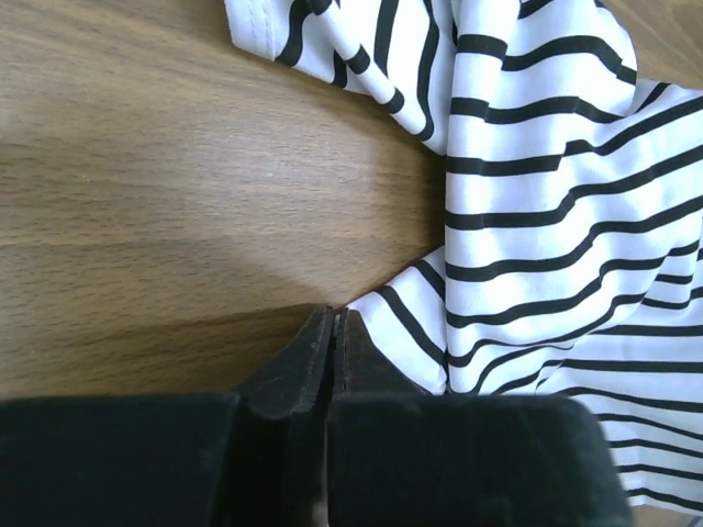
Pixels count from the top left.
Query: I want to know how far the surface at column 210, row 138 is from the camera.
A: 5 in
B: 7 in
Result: A
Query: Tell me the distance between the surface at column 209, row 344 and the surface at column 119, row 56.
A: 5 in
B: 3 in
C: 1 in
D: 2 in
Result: B
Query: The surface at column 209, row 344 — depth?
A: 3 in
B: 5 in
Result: B
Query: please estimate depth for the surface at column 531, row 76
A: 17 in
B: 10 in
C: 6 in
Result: C
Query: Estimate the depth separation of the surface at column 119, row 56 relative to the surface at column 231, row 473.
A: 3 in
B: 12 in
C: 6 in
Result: A
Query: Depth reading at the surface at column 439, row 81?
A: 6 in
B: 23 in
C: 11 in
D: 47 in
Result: A
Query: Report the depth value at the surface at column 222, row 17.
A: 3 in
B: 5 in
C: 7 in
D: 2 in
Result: B
